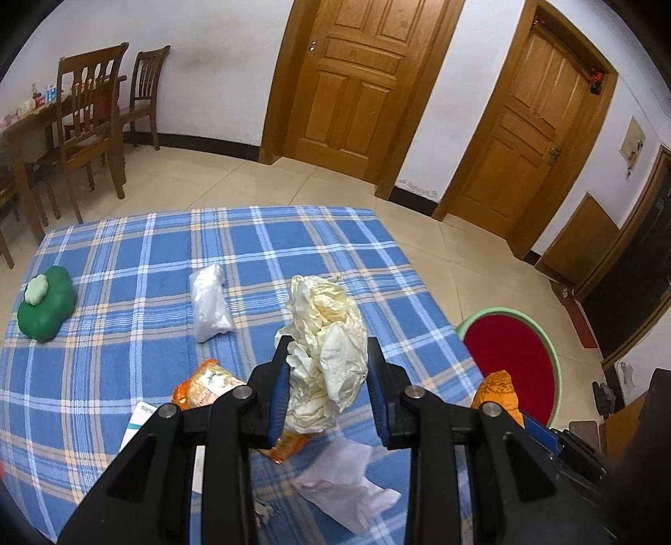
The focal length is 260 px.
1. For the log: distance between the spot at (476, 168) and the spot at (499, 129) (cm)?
38.4 cm.
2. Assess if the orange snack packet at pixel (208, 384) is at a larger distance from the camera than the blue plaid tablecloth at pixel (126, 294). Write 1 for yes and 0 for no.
0
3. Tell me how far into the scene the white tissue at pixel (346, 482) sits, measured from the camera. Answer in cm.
14.6 cm.
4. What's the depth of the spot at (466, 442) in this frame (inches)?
2.4 in.
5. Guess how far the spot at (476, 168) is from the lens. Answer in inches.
64.4 in.
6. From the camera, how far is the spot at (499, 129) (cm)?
137.3 cm.
